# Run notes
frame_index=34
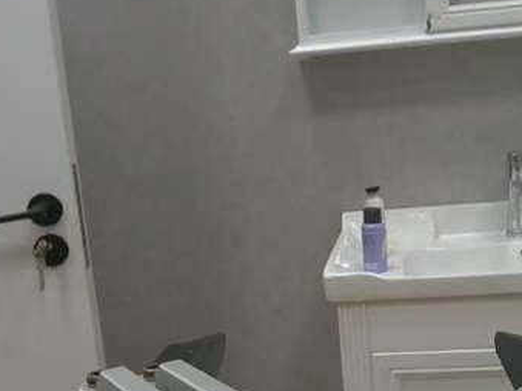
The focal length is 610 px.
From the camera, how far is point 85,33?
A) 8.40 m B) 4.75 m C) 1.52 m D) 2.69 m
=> C) 1.52 m
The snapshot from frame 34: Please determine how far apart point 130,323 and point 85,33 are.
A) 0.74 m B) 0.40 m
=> A) 0.74 m
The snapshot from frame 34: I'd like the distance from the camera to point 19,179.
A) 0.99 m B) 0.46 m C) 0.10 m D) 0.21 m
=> A) 0.99 m
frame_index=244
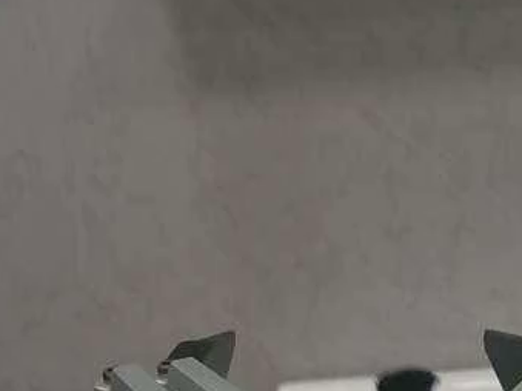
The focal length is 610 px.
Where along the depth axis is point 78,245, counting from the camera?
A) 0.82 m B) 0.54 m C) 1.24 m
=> B) 0.54 m
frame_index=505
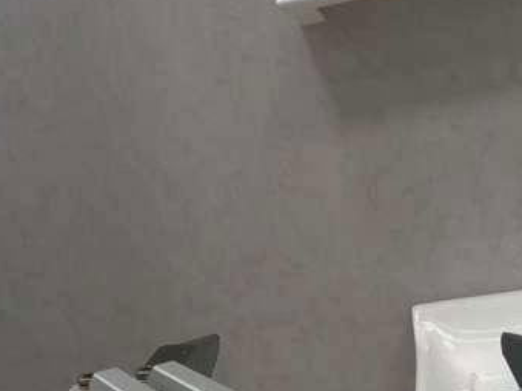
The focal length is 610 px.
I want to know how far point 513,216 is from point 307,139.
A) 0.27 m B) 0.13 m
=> A) 0.27 m
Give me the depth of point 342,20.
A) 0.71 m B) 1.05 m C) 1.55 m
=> A) 0.71 m
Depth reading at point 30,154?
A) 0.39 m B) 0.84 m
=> B) 0.84 m
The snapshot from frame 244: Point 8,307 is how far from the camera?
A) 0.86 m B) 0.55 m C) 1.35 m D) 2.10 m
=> B) 0.55 m
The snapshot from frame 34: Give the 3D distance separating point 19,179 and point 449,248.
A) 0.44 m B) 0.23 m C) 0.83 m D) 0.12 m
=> C) 0.83 m
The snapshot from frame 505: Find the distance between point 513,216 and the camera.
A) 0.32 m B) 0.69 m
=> B) 0.69 m
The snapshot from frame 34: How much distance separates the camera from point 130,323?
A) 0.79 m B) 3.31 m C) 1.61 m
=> C) 1.61 m
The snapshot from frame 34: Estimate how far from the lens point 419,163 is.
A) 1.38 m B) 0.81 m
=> A) 1.38 m
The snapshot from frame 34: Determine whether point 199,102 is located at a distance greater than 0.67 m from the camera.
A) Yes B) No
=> A) Yes
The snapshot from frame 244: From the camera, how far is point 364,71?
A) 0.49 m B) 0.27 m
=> A) 0.49 m
